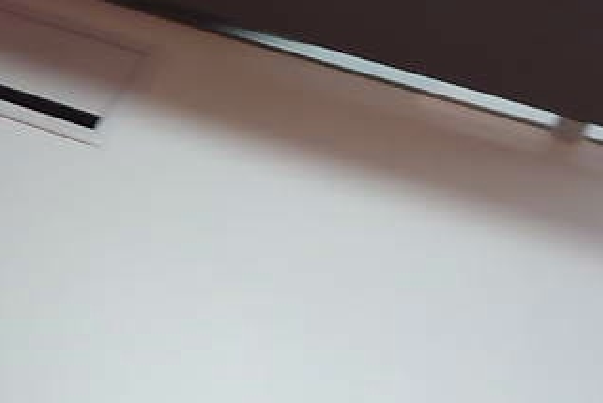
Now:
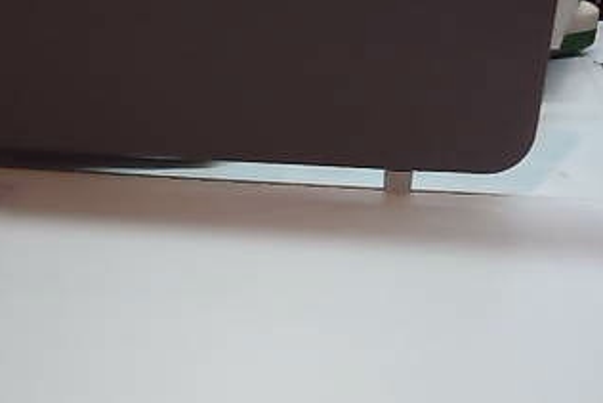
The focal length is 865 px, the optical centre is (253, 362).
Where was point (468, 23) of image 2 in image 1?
out of view
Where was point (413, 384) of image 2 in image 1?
out of view
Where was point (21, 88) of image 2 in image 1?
out of view
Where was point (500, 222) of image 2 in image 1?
out of view
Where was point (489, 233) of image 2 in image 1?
out of view
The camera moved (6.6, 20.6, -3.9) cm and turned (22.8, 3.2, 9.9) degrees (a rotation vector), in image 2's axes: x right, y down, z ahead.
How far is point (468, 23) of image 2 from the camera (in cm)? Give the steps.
In image 1: out of view, so can't triangulate
Estimated depth ~ 62.4 cm
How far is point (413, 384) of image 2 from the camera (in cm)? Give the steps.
In image 1: out of view, so can't triangulate
Estimated depth ~ 47.6 cm
